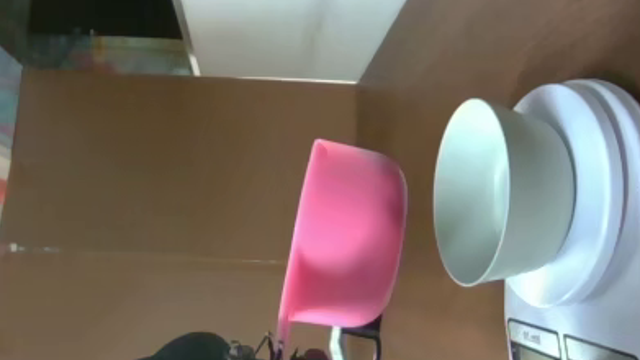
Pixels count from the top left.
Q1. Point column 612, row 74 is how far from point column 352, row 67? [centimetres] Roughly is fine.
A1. Best guess: 81 cm.

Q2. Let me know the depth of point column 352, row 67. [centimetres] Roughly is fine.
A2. It's about 113 cm away.

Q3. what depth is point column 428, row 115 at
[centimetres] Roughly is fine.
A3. About 71 cm from the camera.

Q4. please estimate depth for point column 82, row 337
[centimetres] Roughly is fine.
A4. The depth is 108 cm.

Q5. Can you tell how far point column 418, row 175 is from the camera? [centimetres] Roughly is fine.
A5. Roughly 73 cm.

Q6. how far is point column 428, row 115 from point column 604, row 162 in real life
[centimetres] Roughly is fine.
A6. That's roughly 42 cm.

